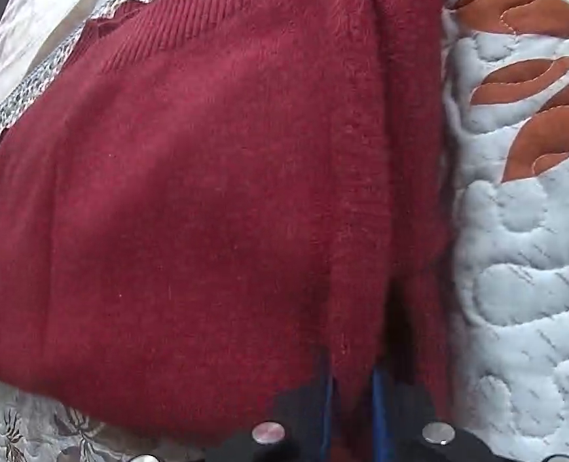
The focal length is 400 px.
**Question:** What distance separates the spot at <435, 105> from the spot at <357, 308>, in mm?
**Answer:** 74

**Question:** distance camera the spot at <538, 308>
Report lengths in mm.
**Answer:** 102

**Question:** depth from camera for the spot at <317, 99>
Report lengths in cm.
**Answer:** 15.2

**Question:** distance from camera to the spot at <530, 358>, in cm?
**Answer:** 10.0

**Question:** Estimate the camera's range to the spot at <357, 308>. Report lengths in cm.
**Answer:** 11.1

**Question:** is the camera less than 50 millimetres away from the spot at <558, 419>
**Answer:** No

